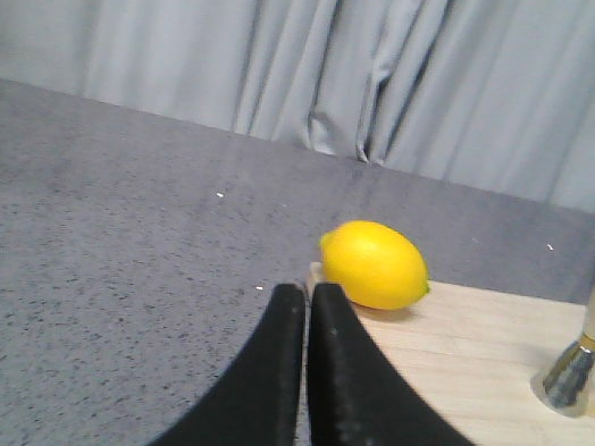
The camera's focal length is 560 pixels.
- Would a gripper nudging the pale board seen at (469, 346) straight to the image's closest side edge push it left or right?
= right
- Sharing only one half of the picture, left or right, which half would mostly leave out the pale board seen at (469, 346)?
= left
